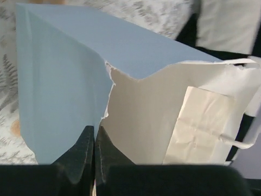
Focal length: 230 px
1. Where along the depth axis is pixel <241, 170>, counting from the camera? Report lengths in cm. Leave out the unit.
86.5
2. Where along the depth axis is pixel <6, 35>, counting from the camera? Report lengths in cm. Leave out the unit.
34.2
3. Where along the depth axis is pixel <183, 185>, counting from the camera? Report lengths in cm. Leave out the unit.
3.4
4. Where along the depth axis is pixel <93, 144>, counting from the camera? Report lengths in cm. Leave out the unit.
11.1
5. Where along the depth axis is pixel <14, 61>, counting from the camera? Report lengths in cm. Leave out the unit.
36.4
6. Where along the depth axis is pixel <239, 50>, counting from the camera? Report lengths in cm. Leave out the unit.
60.0
